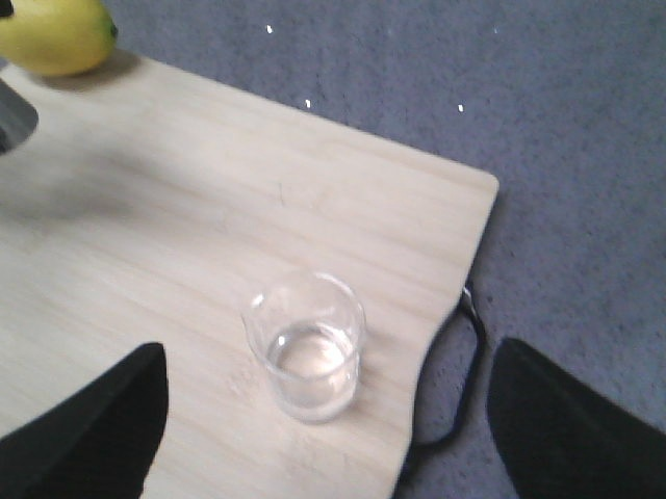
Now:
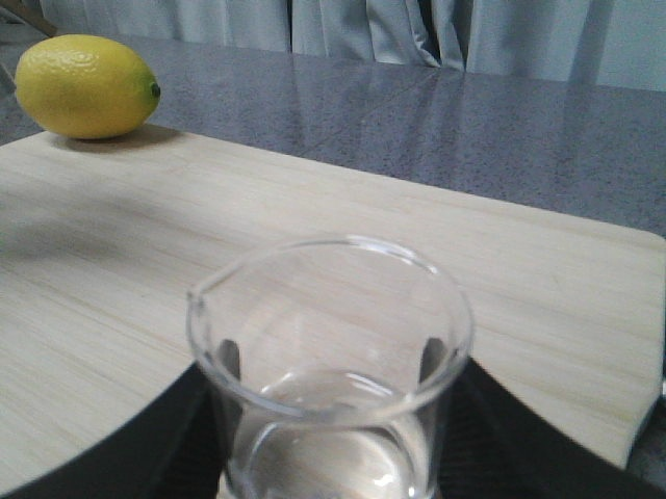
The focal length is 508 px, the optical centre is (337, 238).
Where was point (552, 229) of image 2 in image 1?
[427, 174]
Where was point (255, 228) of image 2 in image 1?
[222, 181]
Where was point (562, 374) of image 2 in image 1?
[408, 293]
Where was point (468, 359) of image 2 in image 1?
on the gripper
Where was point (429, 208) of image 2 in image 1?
[346, 154]
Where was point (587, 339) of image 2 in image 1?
[427, 268]
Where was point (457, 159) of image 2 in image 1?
[376, 73]
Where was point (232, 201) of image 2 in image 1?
[200, 151]
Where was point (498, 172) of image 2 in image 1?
[407, 90]
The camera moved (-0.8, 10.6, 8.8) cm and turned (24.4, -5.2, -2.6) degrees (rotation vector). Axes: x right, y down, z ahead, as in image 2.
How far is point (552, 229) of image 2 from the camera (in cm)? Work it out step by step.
Same point in image 1: (427, 174)
Lens distortion: small
With the camera's turn undone = (427, 174) rotated by (-24.4, 5.2, 2.6) degrees = (479, 402)
Disparity in y = 402 - 229 = 173 px
Pixels from centre = 402 - 238 = 164 px
Depth = (focal length × move down - pixels from centre × move ahead) / disparity = (508 × 10.6 - 164 × 8.8) / 173 = (5384.8 - 1443.2) / 173 = 3941.6 / 173 = 22.8 cm
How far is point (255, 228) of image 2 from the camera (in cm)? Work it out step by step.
Same point in image 1: (222, 181)
Lens distortion: small
With the camera's turn undone = (222, 181) rotated by (-24.4, 5.2, 2.6) degrees = (264, 398)
Disparity in y = 398 - 228 = 170 px
Pixels from centre = 398 - 238 = 160 px
Depth = (focal length × move down - pixels from centre × move ahead) / disparity = (508 × 10.6 - 160 × 8.8) / 170 = (5384.8 - 1408) / 170 = 3976.8 / 170 = 23.4 cm
